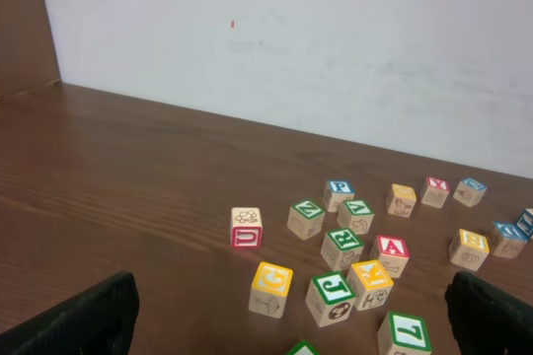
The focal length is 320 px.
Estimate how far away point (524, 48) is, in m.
0.50
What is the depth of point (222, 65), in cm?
59.1
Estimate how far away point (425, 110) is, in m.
0.57
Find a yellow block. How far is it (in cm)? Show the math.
Position in the image: (273, 276)
Endpoints: (255, 274), (290, 283)
Size in pixels = √((290 − 255)² + (283 − 274)²) = 36 px
Real size ≈ 3.0 cm
Distance from the camera = focal length × real size ÷ size in pixels = 320 × 3.0 ÷ 36 = 26.7 cm
